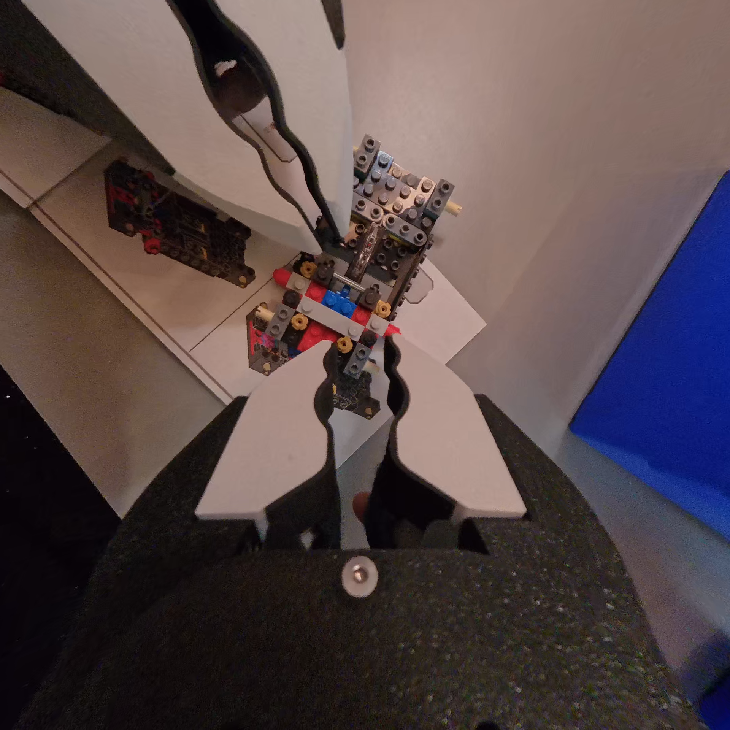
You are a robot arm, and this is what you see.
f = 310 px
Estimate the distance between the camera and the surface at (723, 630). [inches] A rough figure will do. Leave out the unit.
7

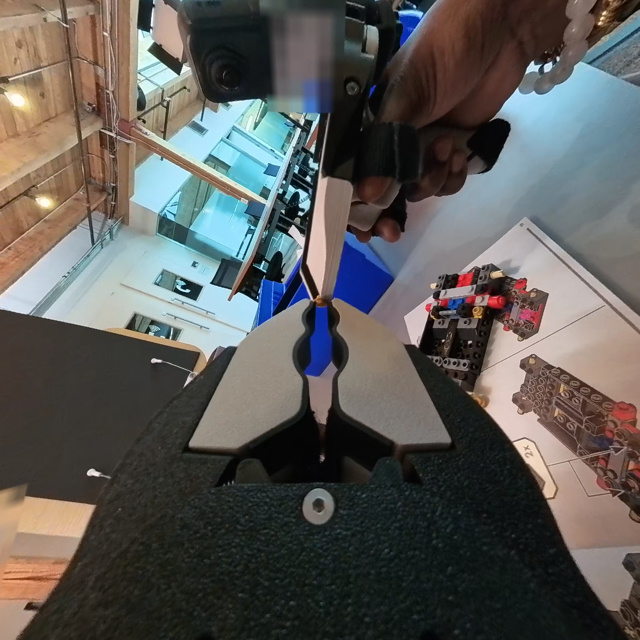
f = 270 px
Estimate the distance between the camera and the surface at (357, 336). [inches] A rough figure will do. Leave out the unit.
4

